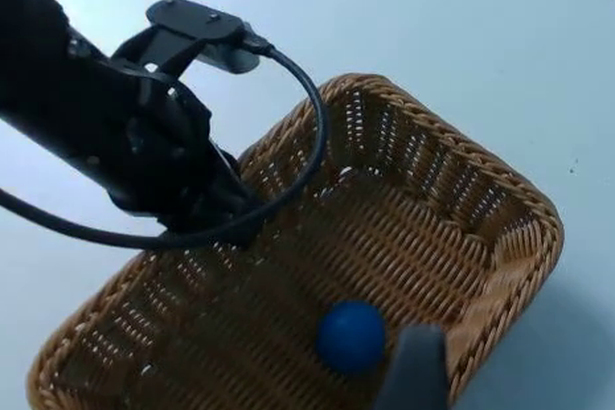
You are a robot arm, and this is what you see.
[INFO] the ball physical width (millimetres): 42
[INFO] direct distance the ball at column 352, row 335–the basket at column 504, row 187 (millimetres): 137
[INFO] camera range to the basket (millimetres): 527
